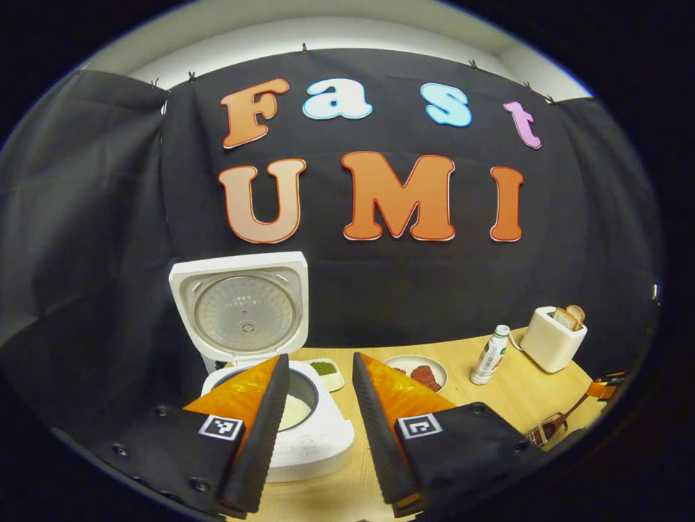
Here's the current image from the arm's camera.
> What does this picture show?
A gripper with orange and black fingers faces a wooden table holding kitchen items and food, in front of a black curtain with colourful letters on it.
> how far away is pixel column 403, row 254 from the point near column 295, row 412
(Unit: cm) Format: JSON
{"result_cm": 57.8}
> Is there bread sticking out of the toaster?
Yes, there is.
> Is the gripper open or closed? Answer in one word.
Open
> please estimate depth for the white rice cooker near column 317, row 435
(Unit: cm) Format: JSON
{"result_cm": 23.9}
